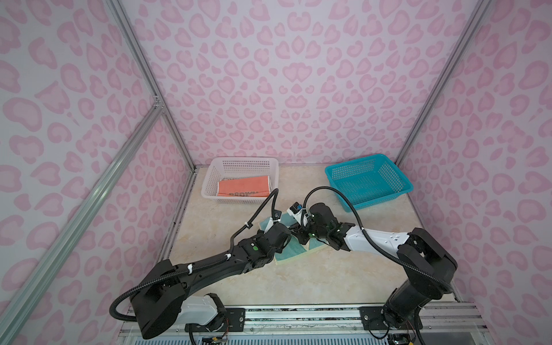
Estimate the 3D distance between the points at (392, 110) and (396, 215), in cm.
49.4
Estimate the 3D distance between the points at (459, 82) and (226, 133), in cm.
101.6
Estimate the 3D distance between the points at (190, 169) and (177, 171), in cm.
12.2
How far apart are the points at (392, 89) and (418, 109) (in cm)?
18.6
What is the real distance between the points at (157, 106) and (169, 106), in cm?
7.2
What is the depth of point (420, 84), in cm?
91.8
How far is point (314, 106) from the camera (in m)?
1.001
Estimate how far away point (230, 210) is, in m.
1.040
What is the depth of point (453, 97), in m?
0.866
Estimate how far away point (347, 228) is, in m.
0.667
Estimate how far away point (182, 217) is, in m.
1.045
